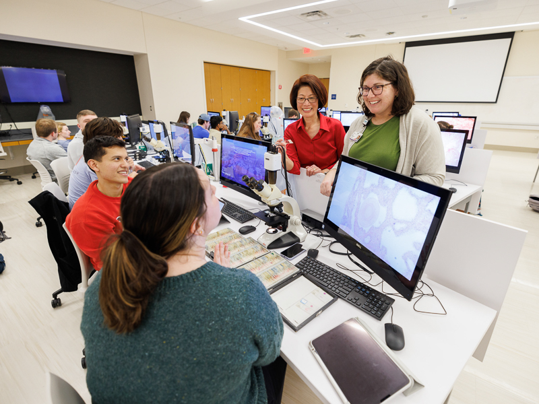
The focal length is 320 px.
What's the distance to the black keyboard seen at [347, 287] from the camera position? Tell me briefly.
Looks like 1.28 m.

How far apart are the beige cardigan seen at [414, 147] and the black keyboard seen at [347, 287] in real space, point to point? Tell me briefly.
Just about 0.80 m.

Pick the nearer of the computer monitor seen at [385, 221] and the beige cardigan. Answer in a sentence.
The nearer one is the computer monitor.

What is the distance between the camera and the man in red shirt? Tell me briefly.
About 1.66 m from the camera.

How broad is the computer monitor seen at [385, 221]? Tell me briefly.
Somewhere near 0.50 m.

